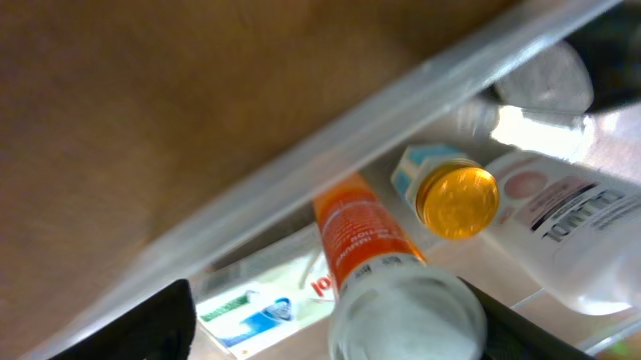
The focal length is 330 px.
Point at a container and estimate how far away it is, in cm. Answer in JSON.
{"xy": [444, 184], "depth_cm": 15.2}
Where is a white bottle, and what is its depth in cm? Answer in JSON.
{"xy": [566, 223], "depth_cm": 14.1}
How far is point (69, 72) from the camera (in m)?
0.174
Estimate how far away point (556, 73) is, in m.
0.141
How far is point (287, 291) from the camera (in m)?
0.188
